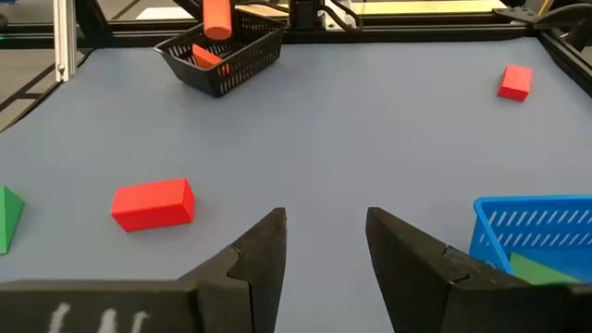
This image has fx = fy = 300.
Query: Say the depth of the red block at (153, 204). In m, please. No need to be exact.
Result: Around 0.25 metres.
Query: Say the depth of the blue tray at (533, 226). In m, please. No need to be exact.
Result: Around 0.21 metres.
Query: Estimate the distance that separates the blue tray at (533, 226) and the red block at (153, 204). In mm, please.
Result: I get 292 millimetres.
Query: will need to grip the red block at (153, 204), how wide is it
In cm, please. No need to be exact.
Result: I'd estimate 4 centimetres.
